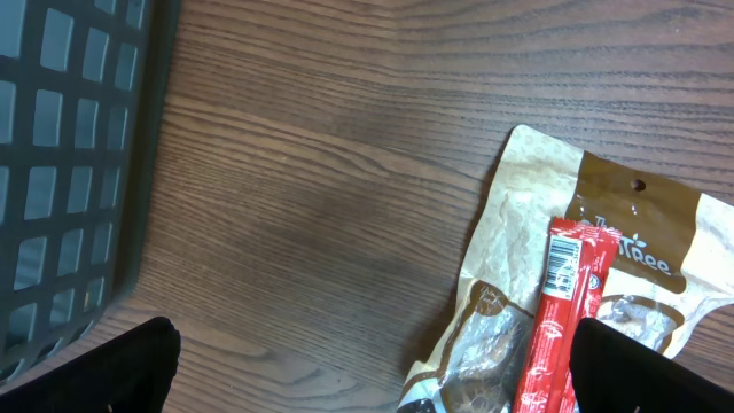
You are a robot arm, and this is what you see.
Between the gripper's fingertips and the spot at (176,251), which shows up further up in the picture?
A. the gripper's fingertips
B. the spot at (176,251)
B
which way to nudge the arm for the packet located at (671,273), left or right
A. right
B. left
A
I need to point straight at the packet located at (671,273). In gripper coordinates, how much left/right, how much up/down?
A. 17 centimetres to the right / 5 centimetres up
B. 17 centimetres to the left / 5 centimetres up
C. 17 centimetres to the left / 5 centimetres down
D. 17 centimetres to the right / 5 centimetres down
D
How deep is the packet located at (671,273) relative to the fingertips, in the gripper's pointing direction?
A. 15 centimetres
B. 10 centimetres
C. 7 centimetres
B
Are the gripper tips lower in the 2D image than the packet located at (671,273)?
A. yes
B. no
A
